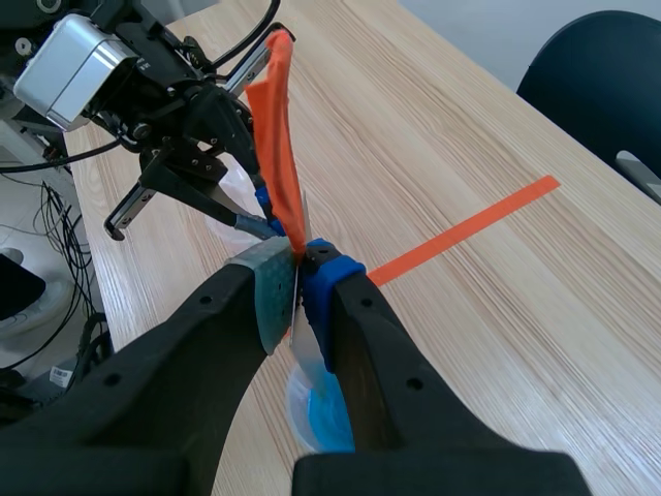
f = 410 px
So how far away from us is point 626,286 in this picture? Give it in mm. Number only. 404
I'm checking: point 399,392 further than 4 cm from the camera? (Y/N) Y.
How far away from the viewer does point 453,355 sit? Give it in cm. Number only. 39.6
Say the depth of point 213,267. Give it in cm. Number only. 48.9
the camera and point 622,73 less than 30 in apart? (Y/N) Y.
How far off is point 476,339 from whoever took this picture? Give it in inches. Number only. 15.8
